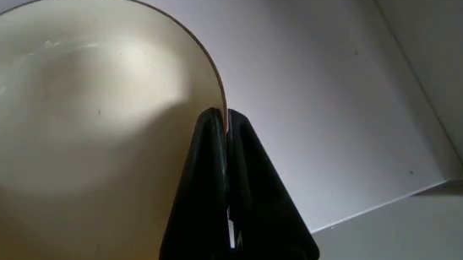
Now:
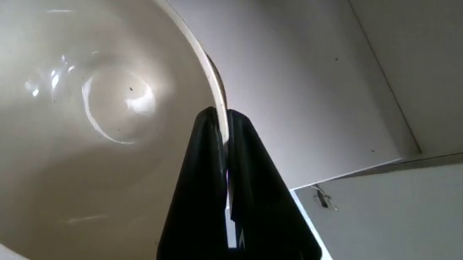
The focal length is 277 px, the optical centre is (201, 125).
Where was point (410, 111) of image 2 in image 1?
[455, 120]
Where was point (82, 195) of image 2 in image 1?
out of view
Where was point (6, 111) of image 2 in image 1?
out of view
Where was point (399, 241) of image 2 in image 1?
out of view
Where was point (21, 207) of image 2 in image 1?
out of view
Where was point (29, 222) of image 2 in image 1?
out of view
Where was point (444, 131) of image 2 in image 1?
out of view
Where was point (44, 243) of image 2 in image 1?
out of view
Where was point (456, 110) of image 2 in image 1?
out of view
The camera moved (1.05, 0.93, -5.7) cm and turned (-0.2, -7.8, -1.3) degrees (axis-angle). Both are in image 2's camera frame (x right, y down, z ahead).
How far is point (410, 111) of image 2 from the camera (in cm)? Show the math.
Same point in image 1: (455, 120)
Lens distortion: small
Corrected for the turn = (455, 120) rotated by (0.2, 7.8, 1.3) degrees = (535, 125)
Disparity in x = 535 - 410 = 125 px
Pixels from centre = 535 - 201 = 334 px
Depth = (focal length * move right - pixels from centre * move ahead) / disparity = (277 * 1.05 - 334 * (-5.7)) / 125 = (290.85 - (-1903.8)) / 125 = 2194.65 / 125 = 17.6 cm
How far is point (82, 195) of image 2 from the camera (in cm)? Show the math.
Same point in image 1: out of view, so can't triangulate
Estimated depth: about 16.1 cm
